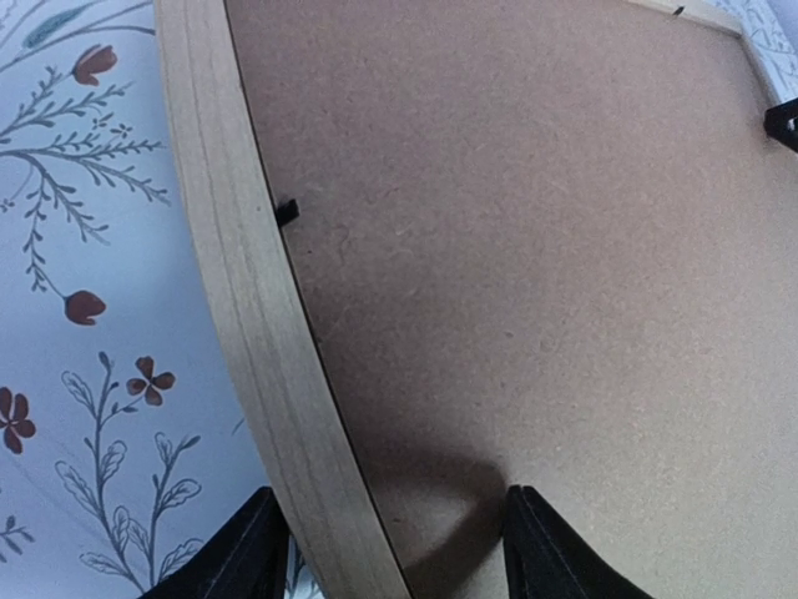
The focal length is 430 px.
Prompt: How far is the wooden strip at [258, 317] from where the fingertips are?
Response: about 6 centimetres

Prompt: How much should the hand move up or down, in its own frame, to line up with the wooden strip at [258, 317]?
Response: 5 centimetres up

